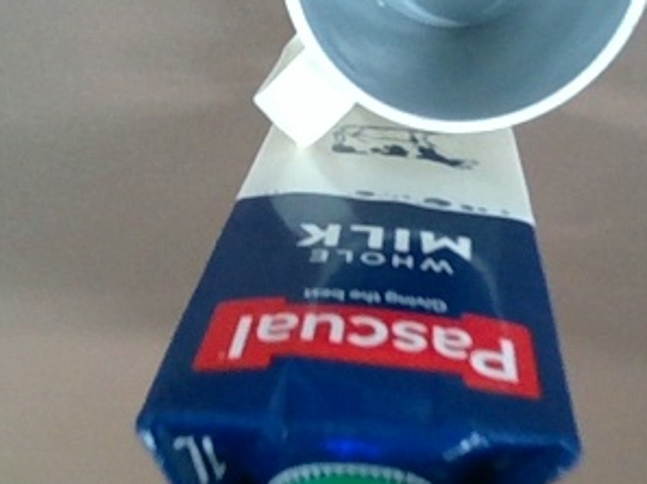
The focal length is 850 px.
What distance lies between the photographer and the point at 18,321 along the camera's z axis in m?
0.355

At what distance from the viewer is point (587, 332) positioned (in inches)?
12.86

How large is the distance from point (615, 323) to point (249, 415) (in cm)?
23.1

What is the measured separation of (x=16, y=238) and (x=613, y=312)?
0.232 meters

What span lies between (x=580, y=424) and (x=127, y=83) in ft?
0.735

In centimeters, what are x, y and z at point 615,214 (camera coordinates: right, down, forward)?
(10.8, -1.0, 30.3)

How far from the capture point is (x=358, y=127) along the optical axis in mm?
222

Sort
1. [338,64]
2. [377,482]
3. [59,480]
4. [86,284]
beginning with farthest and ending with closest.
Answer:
[59,480] > [86,284] > [338,64] > [377,482]

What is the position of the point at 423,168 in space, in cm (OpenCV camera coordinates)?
(2.4, -1.7, 20.0)

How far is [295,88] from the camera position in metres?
0.209

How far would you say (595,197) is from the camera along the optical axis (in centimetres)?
30.1

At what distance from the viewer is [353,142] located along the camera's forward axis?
0.215m

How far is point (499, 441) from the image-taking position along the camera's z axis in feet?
0.411

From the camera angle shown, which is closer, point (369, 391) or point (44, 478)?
point (369, 391)

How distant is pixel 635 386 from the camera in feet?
1.101

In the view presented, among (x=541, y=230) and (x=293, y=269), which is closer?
(x=293, y=269)

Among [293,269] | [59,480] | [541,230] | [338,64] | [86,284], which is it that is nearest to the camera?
[293,269]

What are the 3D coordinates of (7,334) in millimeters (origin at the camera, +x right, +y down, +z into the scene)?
(-127, 38, 358)

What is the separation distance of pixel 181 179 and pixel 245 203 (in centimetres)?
12.8

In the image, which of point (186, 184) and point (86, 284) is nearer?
point (186, 184)

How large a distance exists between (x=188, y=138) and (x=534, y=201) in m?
0.127

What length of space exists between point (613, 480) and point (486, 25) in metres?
0.211

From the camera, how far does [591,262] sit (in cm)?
31.3
